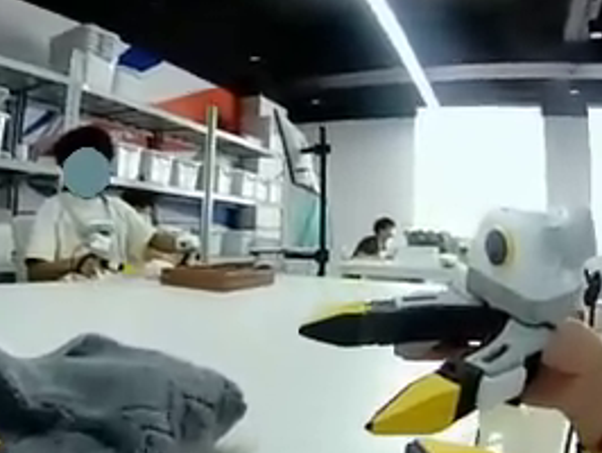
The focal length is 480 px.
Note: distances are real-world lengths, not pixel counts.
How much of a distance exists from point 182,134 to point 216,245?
1053 mm

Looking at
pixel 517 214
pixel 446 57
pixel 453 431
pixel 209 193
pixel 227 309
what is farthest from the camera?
pixel 446 57

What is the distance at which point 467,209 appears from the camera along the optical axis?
5.301 m

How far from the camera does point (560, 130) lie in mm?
5152

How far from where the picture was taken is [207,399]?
0.325 metres

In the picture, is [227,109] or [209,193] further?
[227,109]

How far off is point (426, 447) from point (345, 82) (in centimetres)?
570.1

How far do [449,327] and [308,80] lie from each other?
549.2 cm

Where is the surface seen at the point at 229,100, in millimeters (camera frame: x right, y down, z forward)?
(-733, -1348, 4963)

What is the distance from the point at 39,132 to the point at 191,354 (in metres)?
2.851

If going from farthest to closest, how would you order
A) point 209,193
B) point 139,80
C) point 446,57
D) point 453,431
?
point 446,57 > point 209,193 > point 139,80 > point 453,431

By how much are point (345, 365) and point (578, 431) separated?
0.402 m

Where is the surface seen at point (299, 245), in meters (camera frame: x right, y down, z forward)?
(-0.005, 0.098, 2.476)

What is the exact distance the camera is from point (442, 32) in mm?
4284

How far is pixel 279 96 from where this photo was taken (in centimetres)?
567.4

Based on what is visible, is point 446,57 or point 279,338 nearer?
point 279,338

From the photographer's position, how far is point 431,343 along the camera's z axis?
33.9cm

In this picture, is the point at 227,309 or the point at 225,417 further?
the point at 227,309

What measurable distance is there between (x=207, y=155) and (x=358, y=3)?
187.9cm

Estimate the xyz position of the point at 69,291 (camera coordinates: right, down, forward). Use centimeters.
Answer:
(-64.0, 18.1, 120.9)

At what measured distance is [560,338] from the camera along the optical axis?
0.280 metres

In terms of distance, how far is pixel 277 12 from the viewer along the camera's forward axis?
155.49 inches

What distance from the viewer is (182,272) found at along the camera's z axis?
151.5cm
